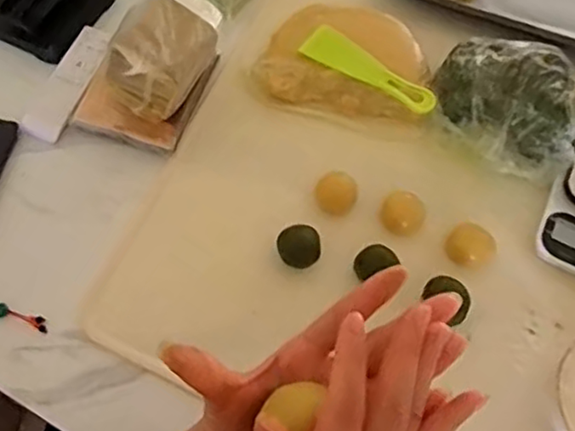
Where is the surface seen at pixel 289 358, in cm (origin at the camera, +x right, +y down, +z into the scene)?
(0.0, 8.4, 38.5)

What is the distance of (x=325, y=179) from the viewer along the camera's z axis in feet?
1.942

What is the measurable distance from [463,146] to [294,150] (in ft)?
0.531

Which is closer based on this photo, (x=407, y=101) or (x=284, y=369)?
(x=284, y=369)

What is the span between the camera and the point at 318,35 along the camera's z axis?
63.8 cm

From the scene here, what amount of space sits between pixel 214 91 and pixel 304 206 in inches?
5.93

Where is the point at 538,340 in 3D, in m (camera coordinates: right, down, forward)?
(0.206, 0.102, 0.565)

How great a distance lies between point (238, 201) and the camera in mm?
591

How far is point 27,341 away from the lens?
1.708 ft

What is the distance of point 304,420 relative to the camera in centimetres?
33.9

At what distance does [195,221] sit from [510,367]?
0.294 meters

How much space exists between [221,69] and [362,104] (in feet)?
0.492

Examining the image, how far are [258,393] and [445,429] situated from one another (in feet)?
0.337

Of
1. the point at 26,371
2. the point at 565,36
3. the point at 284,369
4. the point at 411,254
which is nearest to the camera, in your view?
the point at 284,369

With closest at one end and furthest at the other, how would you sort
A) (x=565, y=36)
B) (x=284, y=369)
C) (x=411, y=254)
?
(x=284, y=369)
(x=411, y=254)
(x=565, y=36)

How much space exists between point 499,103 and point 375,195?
0.453ft

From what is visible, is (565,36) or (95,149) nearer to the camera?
(95,149)

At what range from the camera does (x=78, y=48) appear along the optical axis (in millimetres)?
628

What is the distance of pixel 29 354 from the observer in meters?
0.517

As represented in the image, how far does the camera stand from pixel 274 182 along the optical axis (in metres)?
0.599

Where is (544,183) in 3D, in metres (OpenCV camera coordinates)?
(0.237, -0.032, 0.620)

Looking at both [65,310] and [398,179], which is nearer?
[65,310]

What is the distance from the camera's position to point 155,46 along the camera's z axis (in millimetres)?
529
